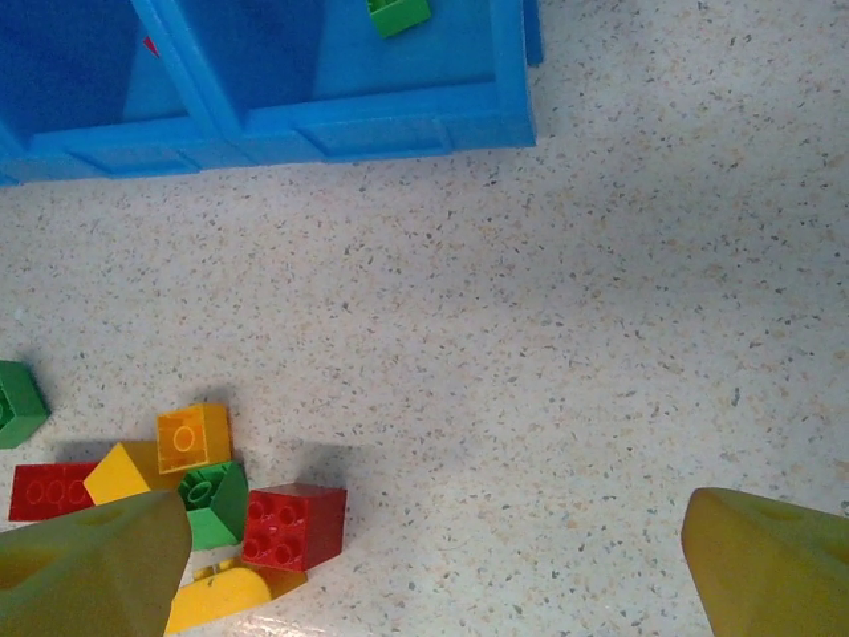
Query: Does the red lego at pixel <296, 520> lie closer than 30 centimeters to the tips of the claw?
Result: Yes
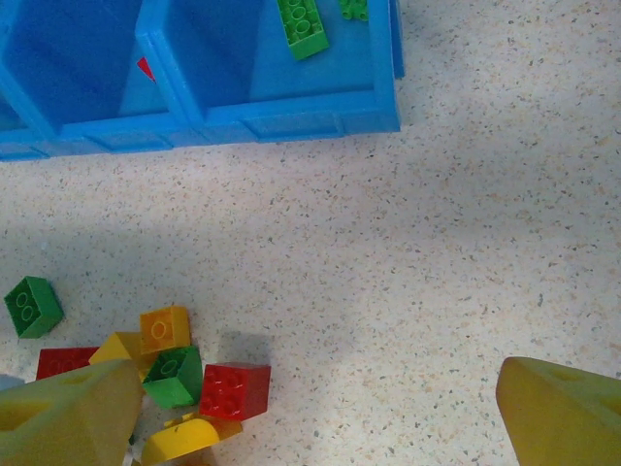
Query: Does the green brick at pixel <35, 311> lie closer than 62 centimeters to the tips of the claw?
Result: Yes
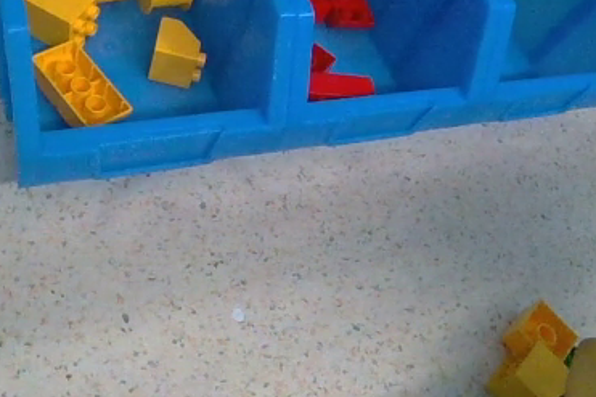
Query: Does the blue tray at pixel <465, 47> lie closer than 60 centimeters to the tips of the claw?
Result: Yes
